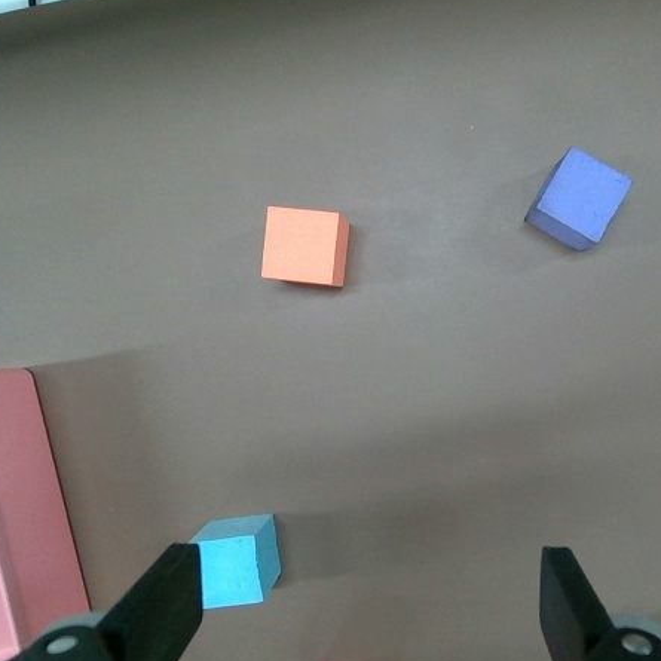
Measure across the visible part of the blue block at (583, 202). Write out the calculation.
Physical size: about 6.1 cm
Edge pixels: (547, 181), (611, 219)
Size in pixels = sqrt((611 - 547)^2 + (219 - 181)^2) = 74 px
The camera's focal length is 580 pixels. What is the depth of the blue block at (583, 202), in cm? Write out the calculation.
Distance = focal length * physical size / size in pixels = 580 * 6.1 / 74 = 47.8 cm
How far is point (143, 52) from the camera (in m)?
0.535
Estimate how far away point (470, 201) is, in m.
0.533
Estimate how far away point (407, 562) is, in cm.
55.1
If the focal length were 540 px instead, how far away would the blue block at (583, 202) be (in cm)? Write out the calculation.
Distance = focal length * physical size / size in pixels = 540 * 6.1 / 74 = 44.5 cm
